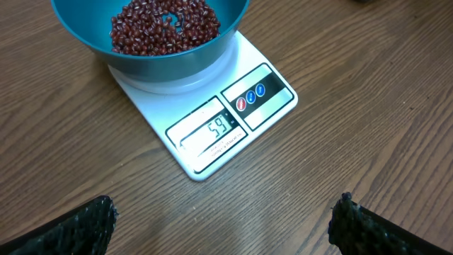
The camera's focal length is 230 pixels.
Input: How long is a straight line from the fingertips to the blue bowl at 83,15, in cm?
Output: 22.2cm in a straight line.
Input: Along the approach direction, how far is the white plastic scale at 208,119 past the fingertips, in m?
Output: 0.149m forward.
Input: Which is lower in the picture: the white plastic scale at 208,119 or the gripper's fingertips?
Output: The gripper's fingertips are lower in the picture.
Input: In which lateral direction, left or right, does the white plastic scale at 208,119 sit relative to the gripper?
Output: That's left.
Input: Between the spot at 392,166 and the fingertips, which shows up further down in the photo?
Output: The fingertips are further down in the photo.
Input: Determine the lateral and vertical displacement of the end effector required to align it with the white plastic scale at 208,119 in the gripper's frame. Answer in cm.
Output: You'd move 1.9cm left and 2.5cm down.
